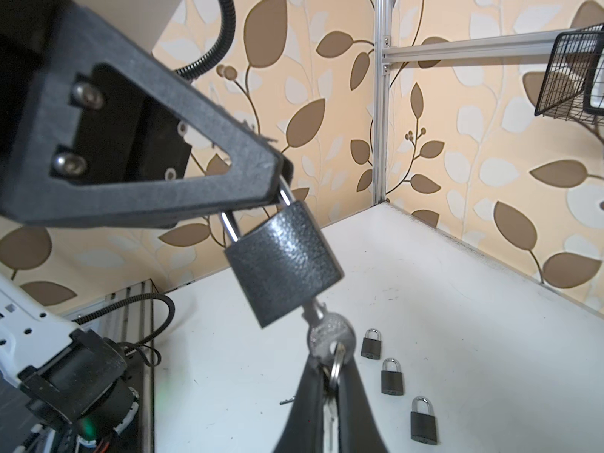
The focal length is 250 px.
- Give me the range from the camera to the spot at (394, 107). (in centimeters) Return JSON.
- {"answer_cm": 73.3}
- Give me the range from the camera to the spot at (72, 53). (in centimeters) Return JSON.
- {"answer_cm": 8.4}
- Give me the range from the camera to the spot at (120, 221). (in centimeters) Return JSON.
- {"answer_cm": 9.2}
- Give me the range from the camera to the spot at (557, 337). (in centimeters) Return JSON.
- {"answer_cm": 38.9}
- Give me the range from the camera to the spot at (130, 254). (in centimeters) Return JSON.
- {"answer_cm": 64.4}
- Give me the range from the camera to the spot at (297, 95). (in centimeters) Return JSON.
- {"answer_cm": 65.8}
